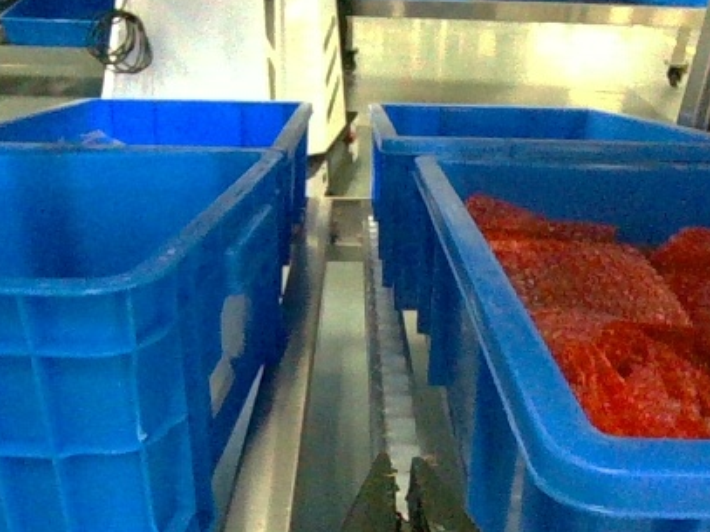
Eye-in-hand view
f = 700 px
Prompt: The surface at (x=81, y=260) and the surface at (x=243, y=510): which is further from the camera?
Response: The surface at (x=81, y=260)

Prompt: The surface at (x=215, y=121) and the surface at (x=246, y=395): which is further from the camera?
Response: The surface at (x=215, y=121)

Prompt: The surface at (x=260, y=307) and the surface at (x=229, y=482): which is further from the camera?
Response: The surface at (x=260, y=307)

